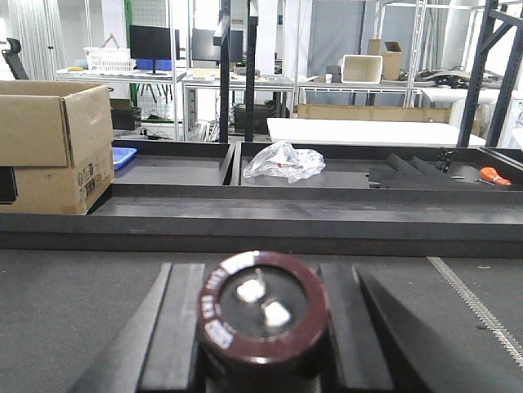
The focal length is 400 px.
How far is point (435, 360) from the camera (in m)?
0.074
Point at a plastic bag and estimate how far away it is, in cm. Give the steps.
Position in the image: (280, 160)
Edge pixels: (253, 158), (324, 166)
Apparent span = sqrt((324 - 253)**2 + (166 - 158)**2) = 71 px
Real span ~ 26.9 cm
Depth = focal length * real span / apparent span = 400 * 26.9 / 71 = 151.5 cm
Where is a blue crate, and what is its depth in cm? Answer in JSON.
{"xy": [122, 155], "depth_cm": 162.9}
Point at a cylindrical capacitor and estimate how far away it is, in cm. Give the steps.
Position in the image: (264, 310)
Edge pixels: (198, 322), (327, 322)
Apparent span = 327 - 198 = 129 px
Real span ~ 2.6 cm
Depth = focal length * real span / apparent span = 400 * 2.6 / 129 = 8.1 cm
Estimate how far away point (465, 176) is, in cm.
156.7
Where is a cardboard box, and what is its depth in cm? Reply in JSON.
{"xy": [55, 124], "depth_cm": 73.5}
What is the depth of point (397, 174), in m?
1.520
